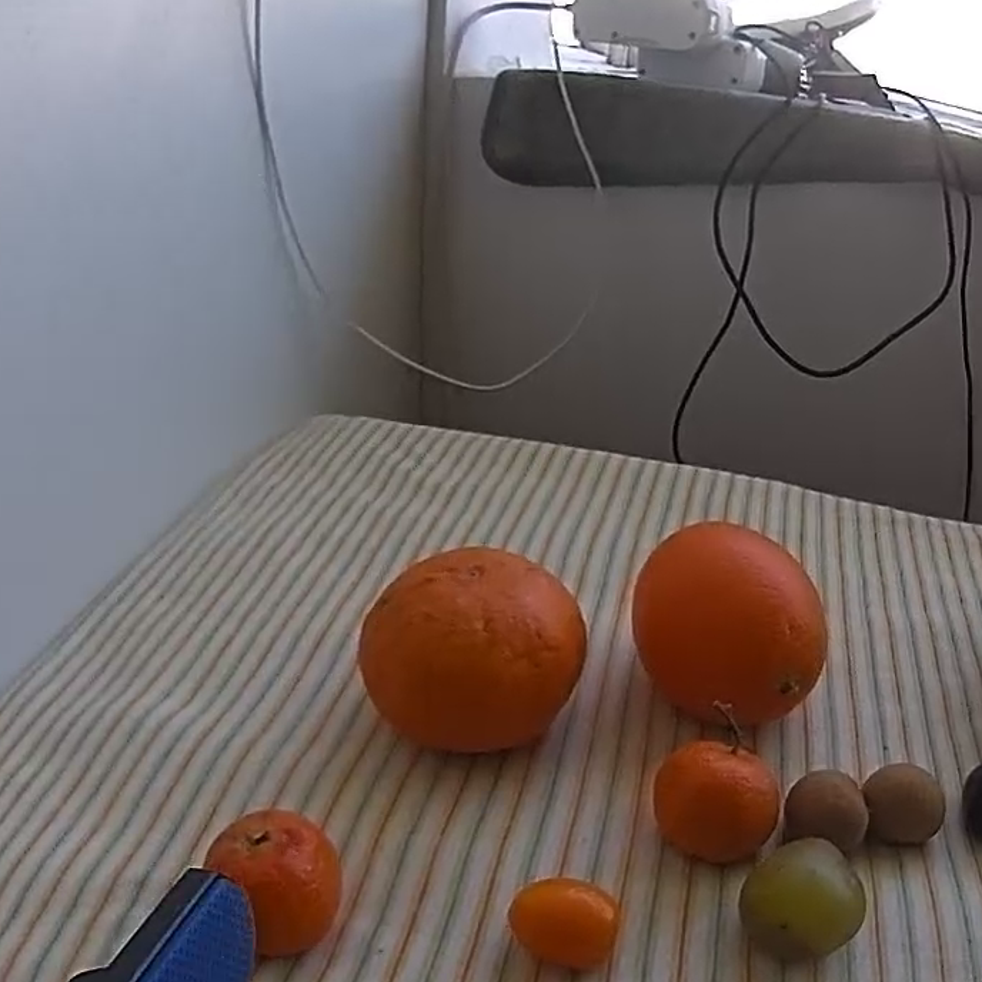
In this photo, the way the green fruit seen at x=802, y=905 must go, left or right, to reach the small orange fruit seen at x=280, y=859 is left.
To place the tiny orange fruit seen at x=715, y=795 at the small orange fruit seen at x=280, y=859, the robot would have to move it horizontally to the left in the image.
